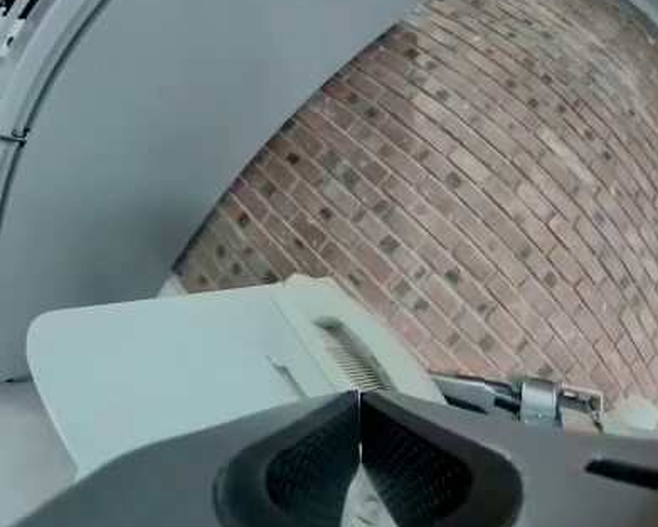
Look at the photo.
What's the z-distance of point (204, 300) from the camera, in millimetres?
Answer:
Depth: 236 mm.
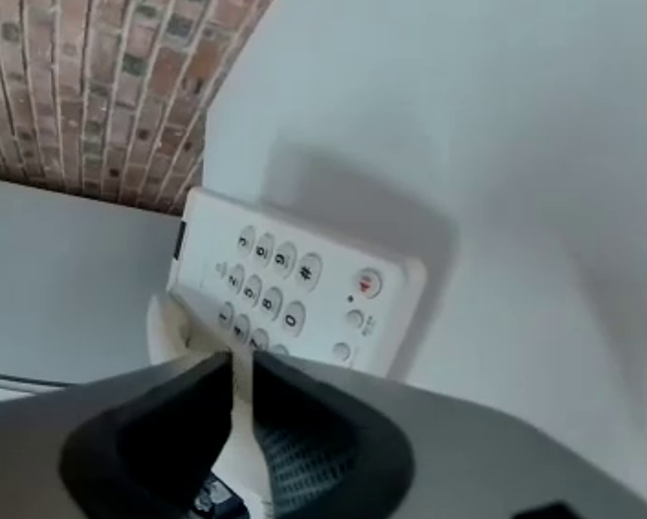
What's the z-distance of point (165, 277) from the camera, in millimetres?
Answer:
Depth: 662 mm.
